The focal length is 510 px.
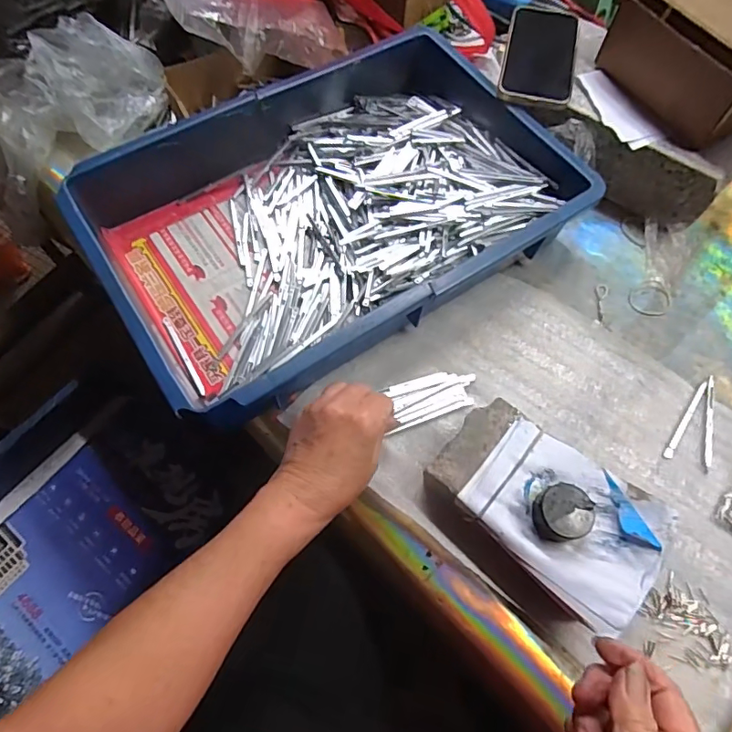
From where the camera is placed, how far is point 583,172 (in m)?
0.479

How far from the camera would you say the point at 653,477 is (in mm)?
430

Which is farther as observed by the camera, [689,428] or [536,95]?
[536,95]

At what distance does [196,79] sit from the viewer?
0.554 meters

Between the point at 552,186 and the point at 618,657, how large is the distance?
16.08 inches

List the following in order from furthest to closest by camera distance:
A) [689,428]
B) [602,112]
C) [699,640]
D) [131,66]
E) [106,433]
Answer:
[106,433]
[131,66]
[602,112]
[689,428]
[699,640]

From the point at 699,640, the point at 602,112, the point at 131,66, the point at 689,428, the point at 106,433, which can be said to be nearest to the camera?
the point at 699,640

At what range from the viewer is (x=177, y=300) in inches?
19.21

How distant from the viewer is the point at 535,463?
39.2 centimetres

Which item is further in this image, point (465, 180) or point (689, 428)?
point (465, 180)

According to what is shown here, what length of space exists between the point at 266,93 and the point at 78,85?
0.212 metres

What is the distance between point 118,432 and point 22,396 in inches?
14.02

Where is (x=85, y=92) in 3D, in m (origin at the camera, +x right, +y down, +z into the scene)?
(-0.303, -0.295, 0.551)

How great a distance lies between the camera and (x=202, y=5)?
48.5 centimetres

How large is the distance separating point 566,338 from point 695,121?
0.231 m

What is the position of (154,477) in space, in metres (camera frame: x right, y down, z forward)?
(-0.283, 0.150, 0.682)

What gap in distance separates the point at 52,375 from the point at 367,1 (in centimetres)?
81.1

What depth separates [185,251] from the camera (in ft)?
1.660

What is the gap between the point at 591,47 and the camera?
0.542 m

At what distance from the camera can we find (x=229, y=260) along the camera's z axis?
1.648 ft

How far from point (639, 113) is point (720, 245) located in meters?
0.161

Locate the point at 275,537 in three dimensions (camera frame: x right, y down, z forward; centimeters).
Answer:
(-5.8, 11.0, 32.7)
